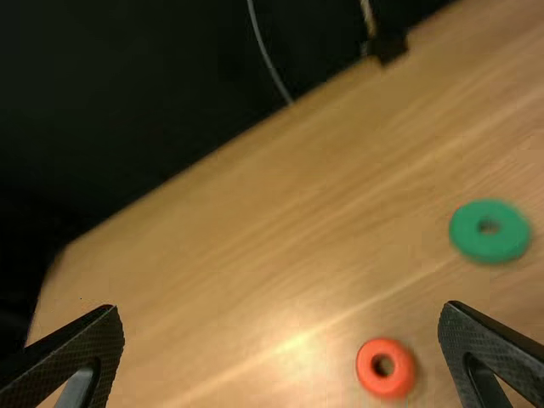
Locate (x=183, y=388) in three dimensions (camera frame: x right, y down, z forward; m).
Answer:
(-0.090, 0.184, 0.324)

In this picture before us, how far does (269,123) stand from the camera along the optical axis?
0.53 m

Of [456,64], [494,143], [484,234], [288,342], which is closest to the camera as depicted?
[484,234]

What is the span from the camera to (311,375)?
11.03 inches

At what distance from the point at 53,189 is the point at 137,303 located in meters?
0.35

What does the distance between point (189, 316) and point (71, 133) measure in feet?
1.32

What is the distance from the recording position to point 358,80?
491 millimetres

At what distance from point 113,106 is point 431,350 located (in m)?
0.57

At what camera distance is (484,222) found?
27.5cm

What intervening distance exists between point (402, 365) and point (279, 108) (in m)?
0.52

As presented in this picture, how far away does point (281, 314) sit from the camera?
1.067 feet

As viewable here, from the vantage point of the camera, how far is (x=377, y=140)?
1.325 feet

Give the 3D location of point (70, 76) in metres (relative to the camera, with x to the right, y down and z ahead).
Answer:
(-0.319, -0.196, 0.512)

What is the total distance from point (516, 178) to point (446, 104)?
0.13m

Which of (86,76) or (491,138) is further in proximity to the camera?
(86,76)

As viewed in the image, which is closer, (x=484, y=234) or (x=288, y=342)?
(x=484, y=234)

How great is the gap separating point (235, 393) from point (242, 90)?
491 millimetres

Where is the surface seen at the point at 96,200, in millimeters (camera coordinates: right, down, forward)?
(-360, -4, 666)

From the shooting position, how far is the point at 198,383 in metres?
0.32

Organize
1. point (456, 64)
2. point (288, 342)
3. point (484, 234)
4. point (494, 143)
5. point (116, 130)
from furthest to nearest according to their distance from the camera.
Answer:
point (116, 130), point (456, 64), point (494, 143), point (288, 342), point (484, 234)

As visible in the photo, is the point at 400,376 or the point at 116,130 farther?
the point at 116,130

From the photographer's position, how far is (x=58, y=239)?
668 mm

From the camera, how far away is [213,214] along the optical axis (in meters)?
0.46
